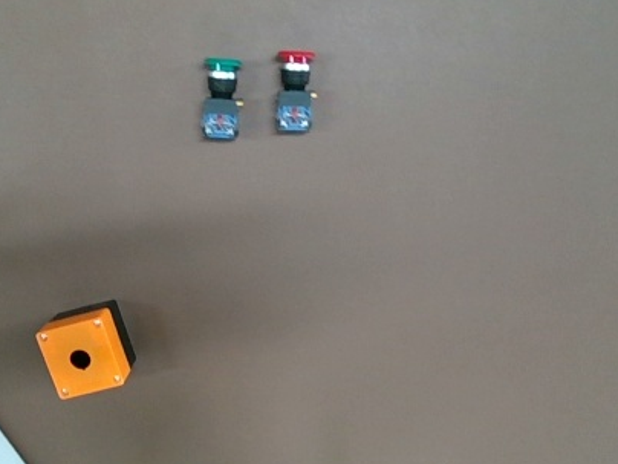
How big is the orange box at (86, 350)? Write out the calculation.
Real span ≈ 8.8 cm
Opposite edges: (47, 364), (128, 337)
Span in the image = √((128 - 47)² + (364 - 337)²) = 85 px
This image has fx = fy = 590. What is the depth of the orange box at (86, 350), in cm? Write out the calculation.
Depth = focal length × real span / span in the image = 590 × 8.8 / 85 = 61.1 cm
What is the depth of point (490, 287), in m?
0.675
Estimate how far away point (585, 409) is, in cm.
72.0
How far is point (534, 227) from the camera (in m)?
0.657
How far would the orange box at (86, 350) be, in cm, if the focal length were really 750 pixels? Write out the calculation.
Depth = focal length × real span / span in the image = 750 × 8.8 / 85 = 77.6 cm
